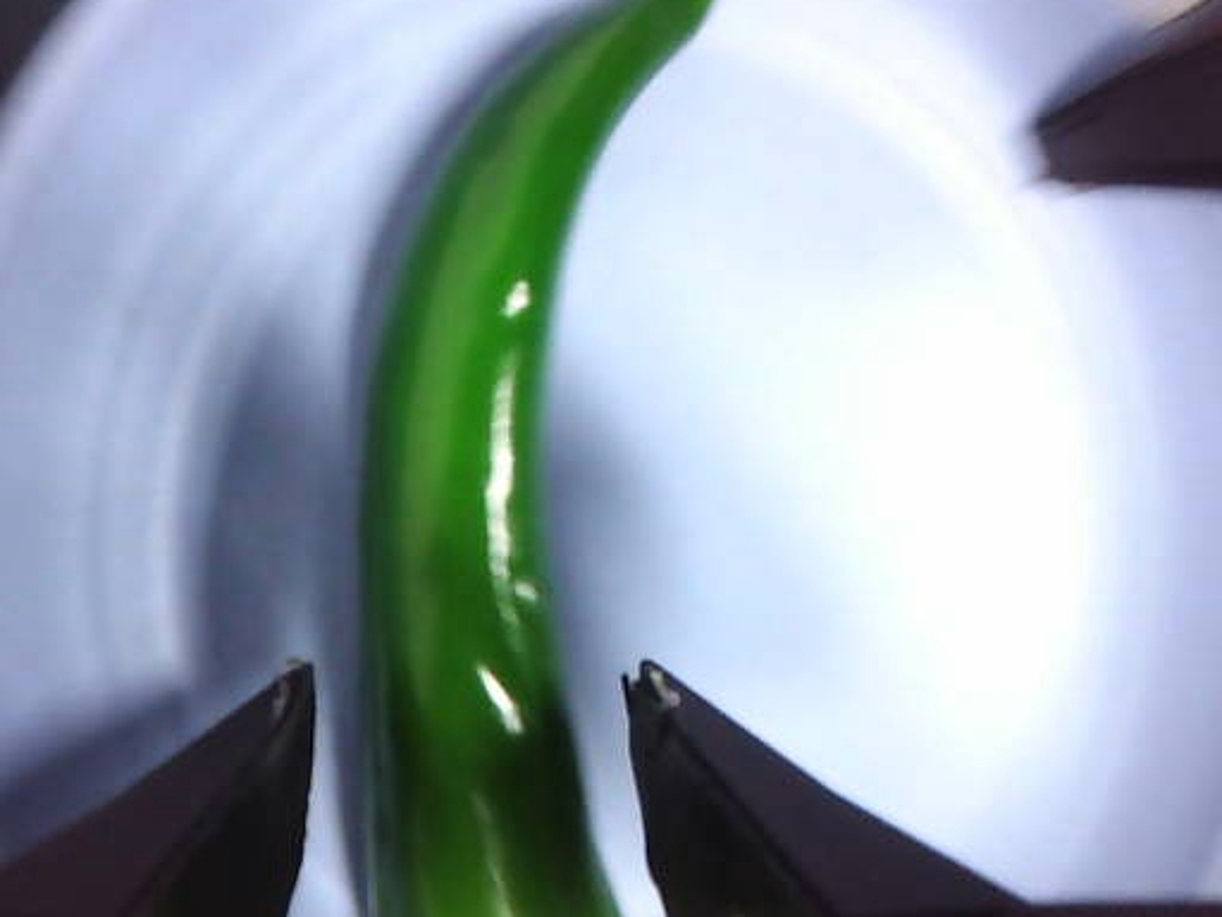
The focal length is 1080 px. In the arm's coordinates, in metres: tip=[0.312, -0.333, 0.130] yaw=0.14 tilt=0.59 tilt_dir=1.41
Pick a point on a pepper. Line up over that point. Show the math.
Pepper: at (497, 383)
Spot straight below the gripper: (440, 701)
Error right in the image ≈ 0.009 m
Error up in the image ≈ 0.049 m
Image right, in the arm's axes = (cos(yaw), sin(yaw)) = (cos(0.14), sin(0.14)) = (0.990, 0.140)
Image up, in the arm's axes = (-sin(yaw), cos(yaw)) = (-0.140, 0.990)
Move = error right × image right + error up × image up = 0.009 × (0.990, 0.140) + 0.049 × (-0.140, 0.990) = (0.002, 0.050) m
New position = tip + move = (0.312, -0.333) + (0.002, 0.050) = (0.314, -0.283) m
Distance to move = √(0.002² + 0.050²) = 0.050 m
Lined up before moving (within 0.02 m)? 0.050 ≥ 0.02, so no
